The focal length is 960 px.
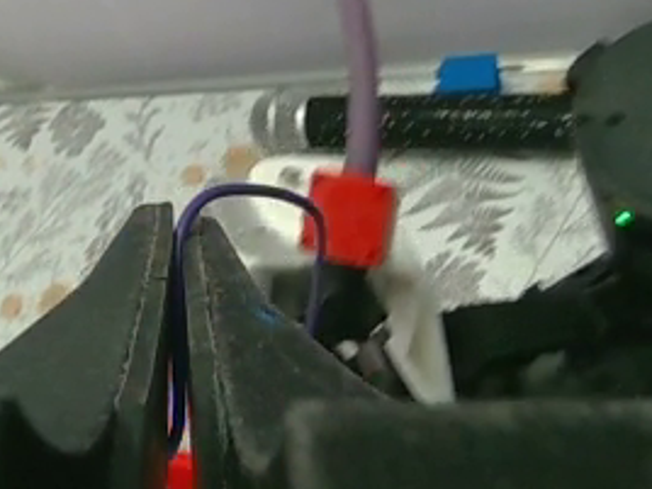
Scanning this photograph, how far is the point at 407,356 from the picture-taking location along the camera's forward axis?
0.230 metres

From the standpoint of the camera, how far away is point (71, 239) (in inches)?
29.30

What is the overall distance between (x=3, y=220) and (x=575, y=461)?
791 mm

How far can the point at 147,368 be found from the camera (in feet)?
0.294

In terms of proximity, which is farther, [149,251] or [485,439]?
[149,251]

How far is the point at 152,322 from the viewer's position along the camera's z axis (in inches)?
4.04

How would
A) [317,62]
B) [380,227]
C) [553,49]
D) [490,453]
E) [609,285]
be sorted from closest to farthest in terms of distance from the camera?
[490,453]
[380,227]
[609,285]
[553,49]
[317,62]

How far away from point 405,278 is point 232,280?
0.117 metres

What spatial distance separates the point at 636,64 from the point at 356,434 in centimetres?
20.0

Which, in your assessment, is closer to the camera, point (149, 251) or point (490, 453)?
point (490, 453)

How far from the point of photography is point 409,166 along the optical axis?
69.1cm

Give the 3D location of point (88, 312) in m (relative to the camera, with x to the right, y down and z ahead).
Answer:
(-0.025, 0.007, 0.099)

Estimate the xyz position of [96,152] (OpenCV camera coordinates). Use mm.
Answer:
(-195, -77, 792)

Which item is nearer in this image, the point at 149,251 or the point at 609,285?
the point at 149,251

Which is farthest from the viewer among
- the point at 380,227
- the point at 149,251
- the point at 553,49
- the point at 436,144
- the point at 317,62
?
the point at 317,62

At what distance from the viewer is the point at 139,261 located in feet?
0.385

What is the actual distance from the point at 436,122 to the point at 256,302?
1.882 feet

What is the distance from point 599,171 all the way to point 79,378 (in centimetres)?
15.6

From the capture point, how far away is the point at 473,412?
0.036m

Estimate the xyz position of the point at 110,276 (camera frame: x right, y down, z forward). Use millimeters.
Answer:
(-25, 4, 111)

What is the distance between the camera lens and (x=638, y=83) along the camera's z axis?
0.723ft

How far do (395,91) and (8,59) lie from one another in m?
0.400

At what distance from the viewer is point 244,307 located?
104 mm
